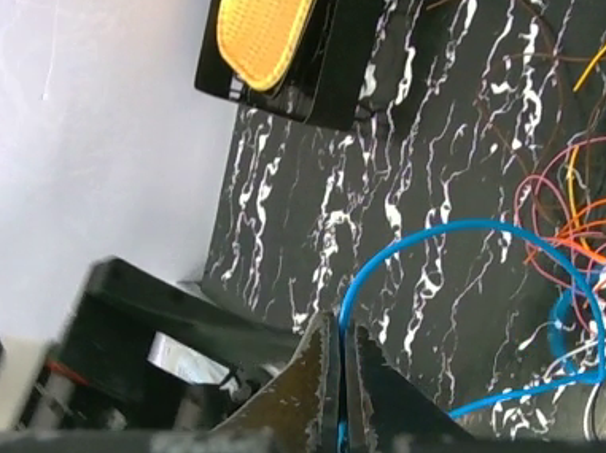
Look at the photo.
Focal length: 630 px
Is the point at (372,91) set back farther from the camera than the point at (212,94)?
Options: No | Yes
No

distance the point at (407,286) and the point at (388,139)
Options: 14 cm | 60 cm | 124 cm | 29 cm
14 cm

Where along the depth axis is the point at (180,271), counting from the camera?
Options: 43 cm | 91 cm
91 cm

